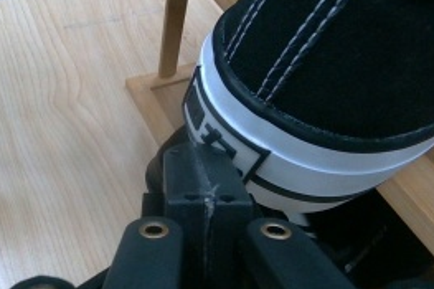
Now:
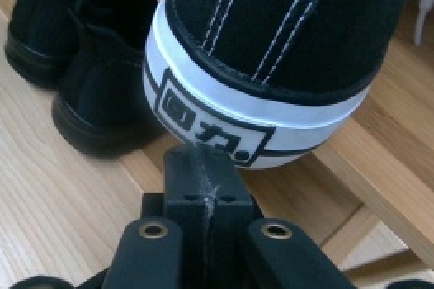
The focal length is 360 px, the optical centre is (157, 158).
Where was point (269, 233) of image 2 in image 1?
on the gripper
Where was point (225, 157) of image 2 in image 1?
on the gripper
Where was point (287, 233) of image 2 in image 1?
on the gripper
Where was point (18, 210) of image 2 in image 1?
out of view
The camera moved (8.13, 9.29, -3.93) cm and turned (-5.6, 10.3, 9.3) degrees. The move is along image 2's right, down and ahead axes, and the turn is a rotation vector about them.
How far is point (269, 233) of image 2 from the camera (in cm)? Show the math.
Same point in image 1: it moves with the camera, so can't triangulate
Depth: about 7.4 cm
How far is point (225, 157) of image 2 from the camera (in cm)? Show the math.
Same point in image 1: it moves with the camera, so can't triangulate
Depth: about 11.4 cm
